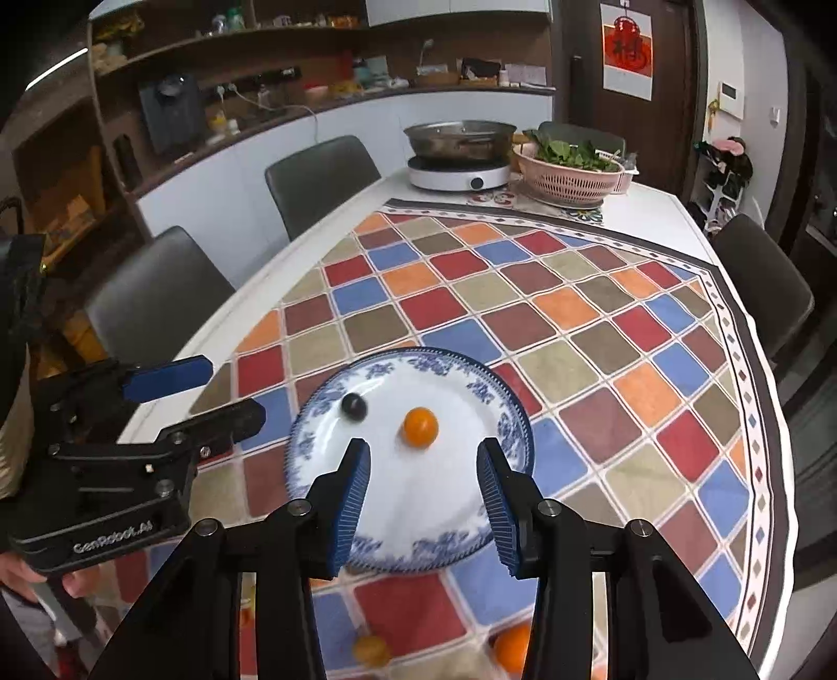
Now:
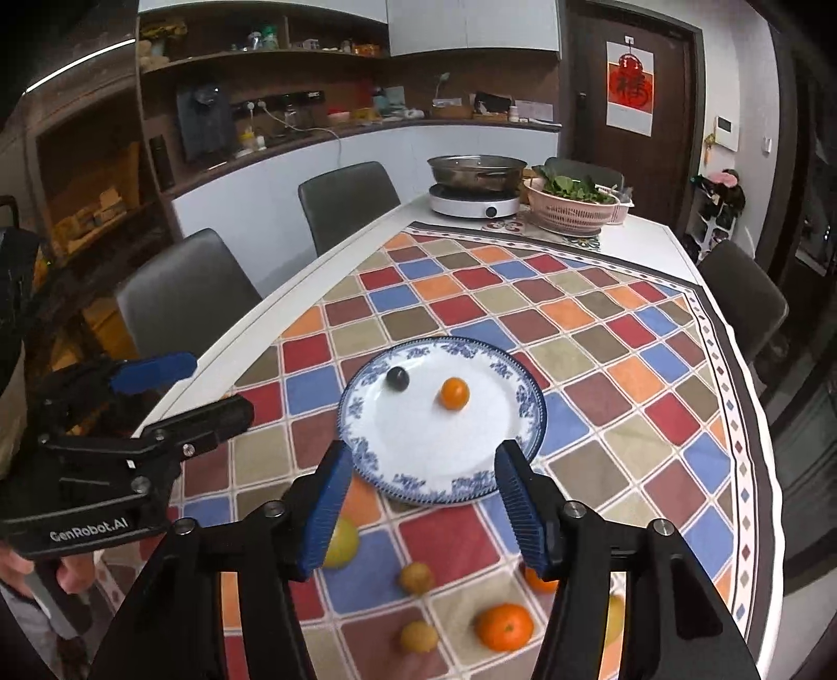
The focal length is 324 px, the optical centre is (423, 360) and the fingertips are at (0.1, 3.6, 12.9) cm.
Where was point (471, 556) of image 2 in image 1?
[435, 628]
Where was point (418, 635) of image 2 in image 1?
out of view
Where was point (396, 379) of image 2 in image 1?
[350, 409]
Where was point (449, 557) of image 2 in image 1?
[410, 627]
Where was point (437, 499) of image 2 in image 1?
[393, 567]
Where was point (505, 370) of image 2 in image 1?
[485, 392]
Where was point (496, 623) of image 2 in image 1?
out of view
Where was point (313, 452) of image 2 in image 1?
[264, 498]
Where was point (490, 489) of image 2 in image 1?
[458, 556]
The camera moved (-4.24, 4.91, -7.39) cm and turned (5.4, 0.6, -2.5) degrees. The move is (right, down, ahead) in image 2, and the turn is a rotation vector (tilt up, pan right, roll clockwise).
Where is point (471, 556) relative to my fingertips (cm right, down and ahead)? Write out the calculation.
Match in image 1: (435, 628)
Lens distortion: too large to triangulate
Depth by eye ≈ 23.1 cm
Right of the camera ≈ 4.0 cm
Down from the camera ≈ 16.2 cm
From the fingertips = (right, down, depth) - fingertips = (4.0, 16.2, 23.1) - (0.1, 3.6, 12.9) = (3.9, 12.6, 10.2) cm
If I closed now, would that point be between the fingertips? no
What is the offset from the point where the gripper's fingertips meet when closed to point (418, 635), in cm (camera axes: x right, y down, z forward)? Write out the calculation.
Match in image 1: out of view, so can't triangulate
Depth by eye ≈ 16.8 cm
Right of the camera ≈ -0.3 cm
Down from the camera ≈ 19.6 cm
From the fingertips = (right, down, depth) - fingertips = (-0.3, 19.6, 16.8) - (0.1, 3.6, 12.9) = (-0.4, 16.0, 3.9) cm
If I closed now, would that point be between the fingertips? no
